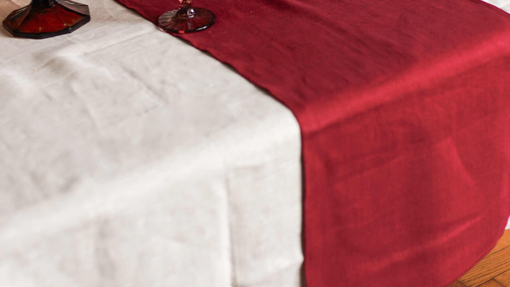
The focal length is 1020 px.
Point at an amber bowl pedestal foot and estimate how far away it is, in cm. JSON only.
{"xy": [46, 13], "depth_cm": 153.0}
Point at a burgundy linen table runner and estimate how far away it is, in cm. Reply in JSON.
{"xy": [370, 111], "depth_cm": 131.8}
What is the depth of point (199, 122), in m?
1.272
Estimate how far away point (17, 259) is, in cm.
114.8
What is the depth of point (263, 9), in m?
1.537
